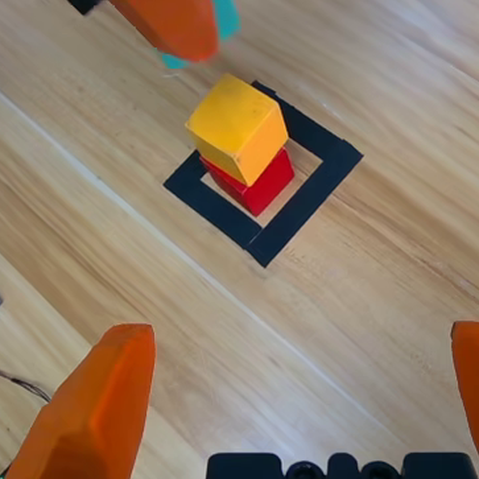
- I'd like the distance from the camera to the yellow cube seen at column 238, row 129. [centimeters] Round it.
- ~28cm
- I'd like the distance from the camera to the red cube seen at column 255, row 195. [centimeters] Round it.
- ~33cm
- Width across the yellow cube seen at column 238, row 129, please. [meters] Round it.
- ~0.05m
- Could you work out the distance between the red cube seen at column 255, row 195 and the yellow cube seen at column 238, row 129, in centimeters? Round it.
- ~6cm
